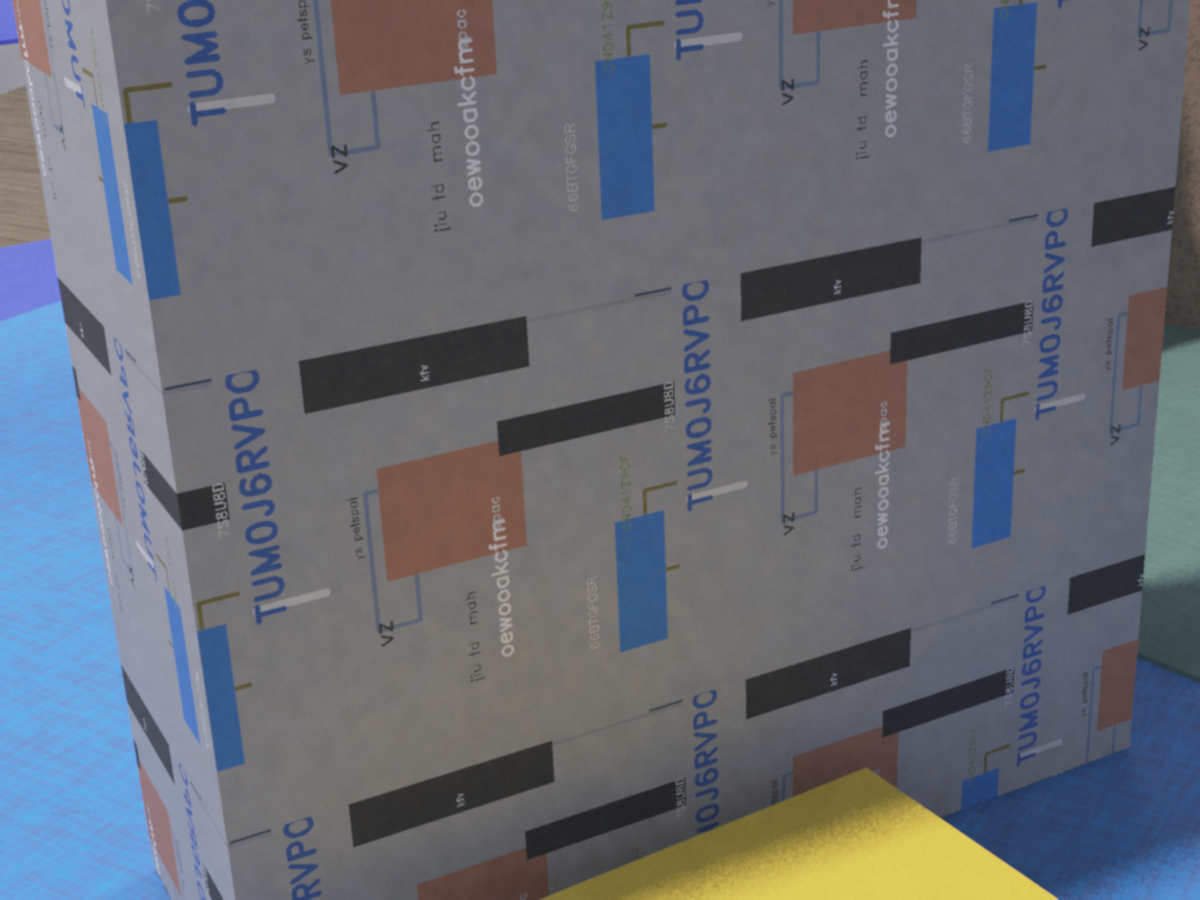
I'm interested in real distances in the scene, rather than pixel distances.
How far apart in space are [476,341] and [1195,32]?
0.361m

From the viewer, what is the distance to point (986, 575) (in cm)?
29.9

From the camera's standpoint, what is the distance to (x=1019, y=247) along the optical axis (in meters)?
0.279

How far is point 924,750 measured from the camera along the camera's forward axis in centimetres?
30.5

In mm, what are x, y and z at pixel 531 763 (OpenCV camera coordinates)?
(-10, 47, 266)

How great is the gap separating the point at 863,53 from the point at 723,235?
33 mm

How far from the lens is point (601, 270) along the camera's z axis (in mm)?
244

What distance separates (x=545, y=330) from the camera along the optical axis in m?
0.243

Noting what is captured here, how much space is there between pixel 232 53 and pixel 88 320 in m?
0.060

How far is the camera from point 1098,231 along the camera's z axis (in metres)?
0.286

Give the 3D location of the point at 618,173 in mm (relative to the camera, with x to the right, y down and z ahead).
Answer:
(3, -38, 241)

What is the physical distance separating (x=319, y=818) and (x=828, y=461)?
0.094 m

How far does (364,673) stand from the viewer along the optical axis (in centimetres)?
24.7

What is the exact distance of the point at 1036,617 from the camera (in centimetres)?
30.8

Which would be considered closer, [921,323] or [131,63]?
[131,63]

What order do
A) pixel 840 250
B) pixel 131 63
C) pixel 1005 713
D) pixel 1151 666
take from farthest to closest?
pixel 1151 666 → pixel 1005 713 → pixel 840 250 → pixel 131 63

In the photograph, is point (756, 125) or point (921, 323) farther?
point (921, 323)

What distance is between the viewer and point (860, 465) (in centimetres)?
27.8

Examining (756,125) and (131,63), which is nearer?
(131,63)

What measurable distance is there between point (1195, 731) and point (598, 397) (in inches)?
6.14

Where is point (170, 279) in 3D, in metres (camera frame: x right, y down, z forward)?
(-0.053, -0.021, 0.216)

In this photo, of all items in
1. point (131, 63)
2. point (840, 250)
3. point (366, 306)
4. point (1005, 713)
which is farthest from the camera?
point (1005, 713)

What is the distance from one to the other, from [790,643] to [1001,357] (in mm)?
58
